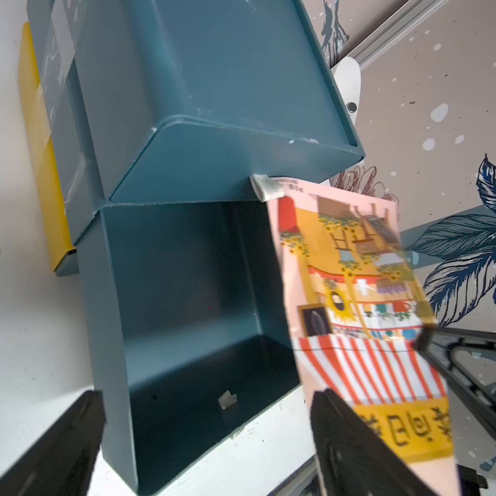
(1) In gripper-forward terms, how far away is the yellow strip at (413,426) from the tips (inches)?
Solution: 0.9
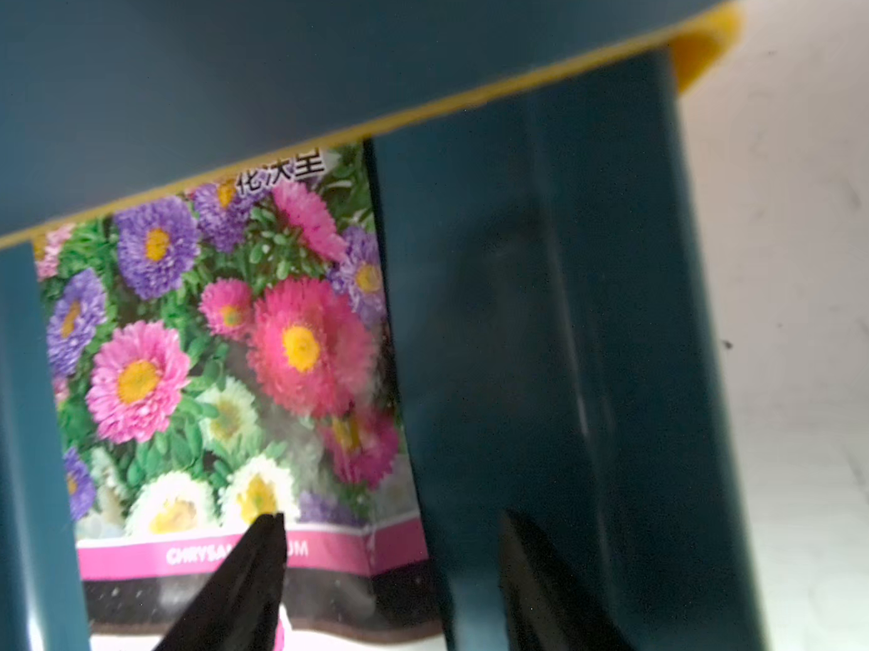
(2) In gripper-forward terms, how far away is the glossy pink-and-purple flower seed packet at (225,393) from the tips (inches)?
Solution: 1.3
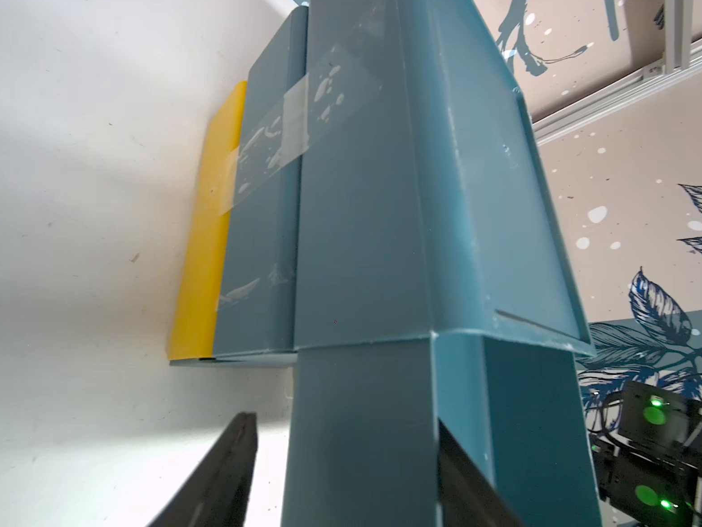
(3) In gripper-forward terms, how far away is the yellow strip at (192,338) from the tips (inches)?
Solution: 3.4
